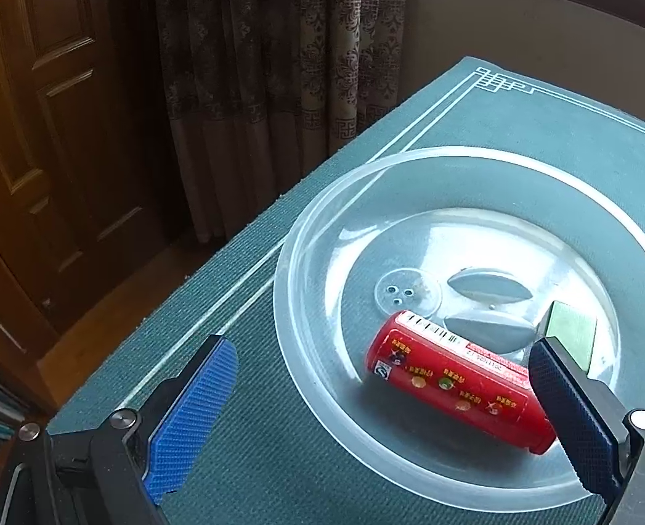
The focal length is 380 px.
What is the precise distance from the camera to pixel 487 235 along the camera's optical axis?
23.1 cm

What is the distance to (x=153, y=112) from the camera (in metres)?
0.973

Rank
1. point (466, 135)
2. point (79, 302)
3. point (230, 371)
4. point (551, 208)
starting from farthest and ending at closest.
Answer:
point (79, 302)
point (466, 135)
point (551, 208)
point (230, 371)

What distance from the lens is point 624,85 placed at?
0.469 meters

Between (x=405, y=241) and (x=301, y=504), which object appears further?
(x=405, y=241)

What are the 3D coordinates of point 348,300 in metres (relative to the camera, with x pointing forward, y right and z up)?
(0.205, 0.014, -0.020)

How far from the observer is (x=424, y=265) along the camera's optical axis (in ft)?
0.717

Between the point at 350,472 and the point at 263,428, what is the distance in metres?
0.044

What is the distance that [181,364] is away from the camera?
18.5 cm

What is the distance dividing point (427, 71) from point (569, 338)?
737 millimetres

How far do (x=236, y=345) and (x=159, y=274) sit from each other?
1.115m

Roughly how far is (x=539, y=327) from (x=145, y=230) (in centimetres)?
121.4

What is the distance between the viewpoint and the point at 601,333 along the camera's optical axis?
6.79 inches

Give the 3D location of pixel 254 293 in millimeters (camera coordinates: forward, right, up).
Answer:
(214, -39, -18)

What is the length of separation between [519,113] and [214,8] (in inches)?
26.72

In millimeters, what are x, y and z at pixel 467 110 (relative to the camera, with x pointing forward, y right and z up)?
(351, 149, 158)

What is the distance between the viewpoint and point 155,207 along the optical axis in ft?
3.762

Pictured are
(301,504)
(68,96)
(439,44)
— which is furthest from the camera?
(68,96)

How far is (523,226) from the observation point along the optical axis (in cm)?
23.4

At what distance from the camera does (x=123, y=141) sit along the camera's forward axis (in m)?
0.943

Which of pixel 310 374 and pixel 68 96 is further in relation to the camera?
pixel 68 96

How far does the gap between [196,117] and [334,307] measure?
85.2 cm

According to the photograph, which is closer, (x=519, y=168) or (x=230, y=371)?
(x=230, y=371)
